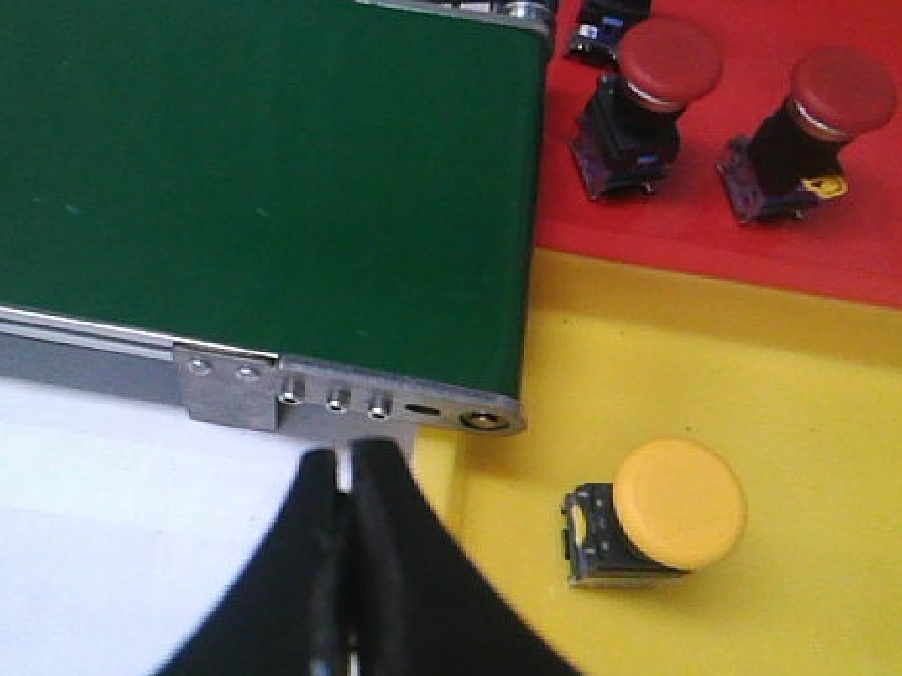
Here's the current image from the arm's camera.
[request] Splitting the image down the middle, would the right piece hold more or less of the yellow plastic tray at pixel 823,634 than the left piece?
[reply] more
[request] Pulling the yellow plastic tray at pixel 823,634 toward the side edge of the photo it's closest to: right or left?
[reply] right
